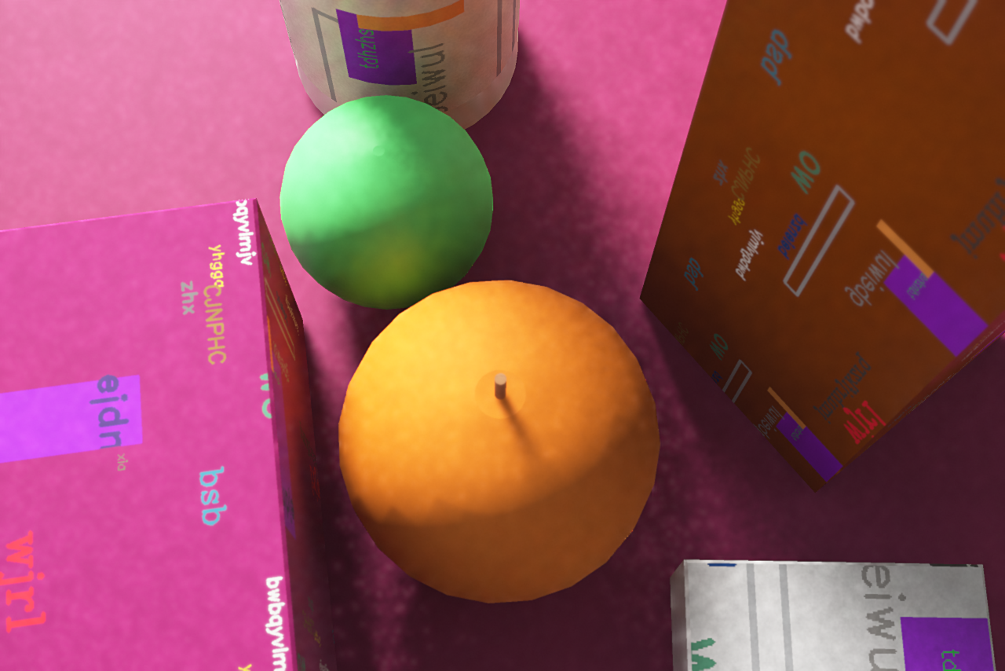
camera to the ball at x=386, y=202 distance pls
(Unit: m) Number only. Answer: 0.305
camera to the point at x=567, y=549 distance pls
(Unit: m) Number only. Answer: 0.275
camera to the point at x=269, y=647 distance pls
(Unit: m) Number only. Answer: 0.245
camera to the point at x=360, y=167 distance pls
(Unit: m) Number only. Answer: 0.306
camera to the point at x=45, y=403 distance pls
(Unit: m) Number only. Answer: 0.262
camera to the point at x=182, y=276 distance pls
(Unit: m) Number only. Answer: 0.273
